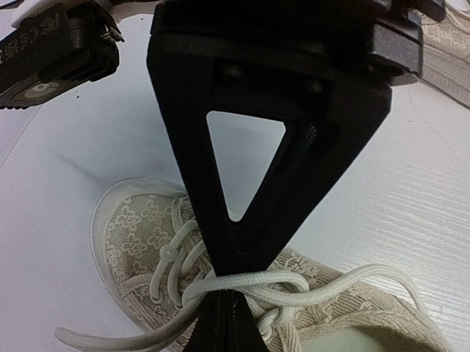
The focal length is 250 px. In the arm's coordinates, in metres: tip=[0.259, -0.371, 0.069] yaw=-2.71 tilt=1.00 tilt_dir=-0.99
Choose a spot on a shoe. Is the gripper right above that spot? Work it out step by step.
Shoe: pixel (141, 216)
Where the gripper would land: (253, 301)
Gap right in the picture ~ -0.063 m
Gap up in the picture ~ 0.049 m
Picture right, in the arm's axes = (cos(yaw), sin(yaw)) = (cos(-2.71), sin(-2.71)) = (-0.908, -0.418)
Picture up, in the arm's axes = (-sin(yaw), cos(yaw)) = (0.418, -0.908)
Move = gap right * picture right + gap up * picture up = -0.063 * (-0.908, -0.418) + 0.049 * (0.418, -0.908) = (0.078, -0.018) m
New position = tip + move = (0.259, -0.371) + (0.078, -0.018) = (0.337, -0.389) m
Distance to move = sqrt(0.078**2 + (-0.018)**2) = 0.080 m
Lined up (within 0.02 m)? 0.080 >= 0.02, so no
